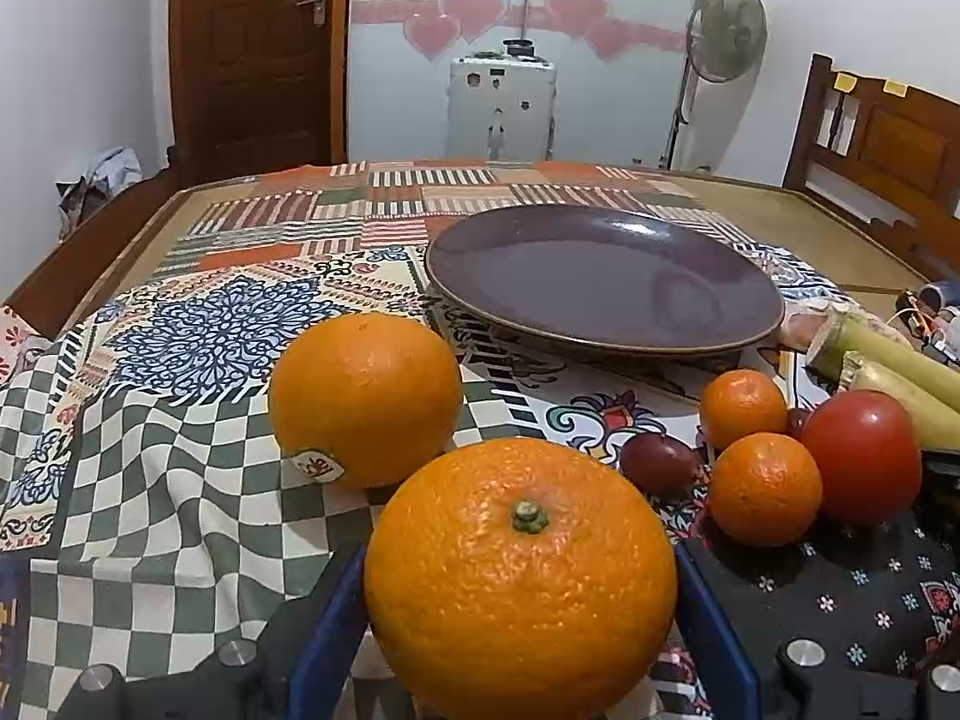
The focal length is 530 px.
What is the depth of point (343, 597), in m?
0.092
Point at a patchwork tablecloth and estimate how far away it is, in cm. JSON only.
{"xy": [121, 477], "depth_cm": 15.5}
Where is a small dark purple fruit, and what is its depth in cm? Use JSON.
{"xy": [658, 462], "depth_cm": 17.0}
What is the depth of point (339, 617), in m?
0.087
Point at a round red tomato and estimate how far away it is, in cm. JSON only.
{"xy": [864, 458], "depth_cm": 14.3}
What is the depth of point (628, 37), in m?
1.794
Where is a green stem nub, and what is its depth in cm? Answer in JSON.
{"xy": [529, 517], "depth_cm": 9.3}
